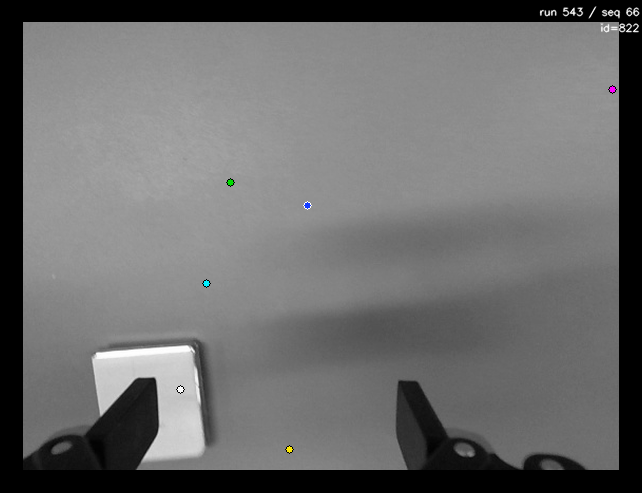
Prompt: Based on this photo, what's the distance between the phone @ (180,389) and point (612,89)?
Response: 14.2 in.

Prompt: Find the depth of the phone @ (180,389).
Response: 11.3 in.

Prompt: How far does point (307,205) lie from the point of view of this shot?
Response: 11.2 in.

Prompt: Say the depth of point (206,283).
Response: 11.5 in.

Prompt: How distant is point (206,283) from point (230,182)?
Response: 2.9 in.

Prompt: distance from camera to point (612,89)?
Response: 10.9 in.

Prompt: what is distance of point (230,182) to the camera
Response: 11.1 in.

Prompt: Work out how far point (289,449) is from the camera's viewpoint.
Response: 12.3 in.

